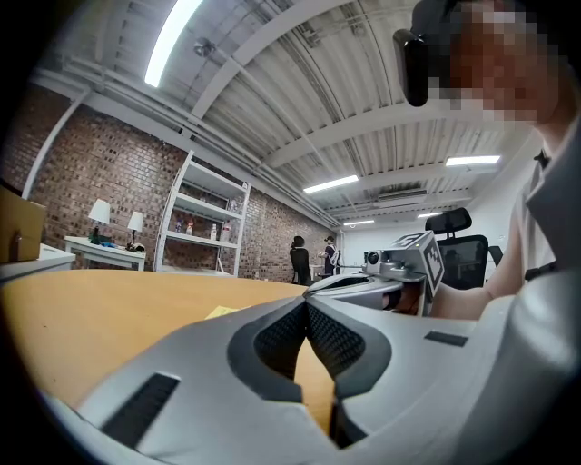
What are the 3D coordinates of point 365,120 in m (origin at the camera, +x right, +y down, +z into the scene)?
(0.914, -1.561, 1.586)

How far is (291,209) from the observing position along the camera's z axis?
3.819 meters

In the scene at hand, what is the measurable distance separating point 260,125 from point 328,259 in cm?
314.1

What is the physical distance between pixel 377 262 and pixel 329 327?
0.139m

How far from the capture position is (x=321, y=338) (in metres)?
0.081

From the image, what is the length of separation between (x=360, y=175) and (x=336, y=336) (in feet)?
12.213

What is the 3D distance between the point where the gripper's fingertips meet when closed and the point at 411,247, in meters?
0.138

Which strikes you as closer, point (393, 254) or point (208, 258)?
point (393, 254)

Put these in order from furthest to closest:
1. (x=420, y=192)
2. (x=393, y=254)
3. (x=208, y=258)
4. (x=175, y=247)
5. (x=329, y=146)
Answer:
(x=420, y=192) > (x=329, y=146) > (x=208, y=258) > (x=175, y=247) > (x=393, y=254)

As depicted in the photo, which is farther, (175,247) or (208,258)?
(208,258)

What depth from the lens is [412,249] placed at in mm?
141

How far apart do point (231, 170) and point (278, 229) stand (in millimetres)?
1672

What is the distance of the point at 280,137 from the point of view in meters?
2.199

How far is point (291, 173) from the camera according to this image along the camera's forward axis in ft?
10.695

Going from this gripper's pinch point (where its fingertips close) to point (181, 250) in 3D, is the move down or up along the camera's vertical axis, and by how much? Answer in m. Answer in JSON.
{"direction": "down", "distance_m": 0.256}

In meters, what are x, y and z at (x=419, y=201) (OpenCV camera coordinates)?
(3.692, -0.849, 3.508)

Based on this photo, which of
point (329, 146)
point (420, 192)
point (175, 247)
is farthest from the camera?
point (420, 192)

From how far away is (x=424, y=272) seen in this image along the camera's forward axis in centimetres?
12.7

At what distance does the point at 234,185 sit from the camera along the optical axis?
70.99 inches

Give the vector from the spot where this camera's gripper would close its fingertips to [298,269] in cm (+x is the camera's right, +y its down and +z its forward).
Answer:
(-6.0, 54.0, 183.1)

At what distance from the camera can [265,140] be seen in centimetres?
225.2

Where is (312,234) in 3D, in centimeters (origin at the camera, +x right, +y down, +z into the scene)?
(36.9, 22.1, 464.0)

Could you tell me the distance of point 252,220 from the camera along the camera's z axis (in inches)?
106.49

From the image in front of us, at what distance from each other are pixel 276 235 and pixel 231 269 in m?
1.328

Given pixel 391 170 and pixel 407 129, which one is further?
pixel 391 170

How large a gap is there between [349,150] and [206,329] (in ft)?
9.933

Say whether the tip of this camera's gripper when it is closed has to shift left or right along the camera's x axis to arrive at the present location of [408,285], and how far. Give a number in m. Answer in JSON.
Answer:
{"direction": "right", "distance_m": 0.116}
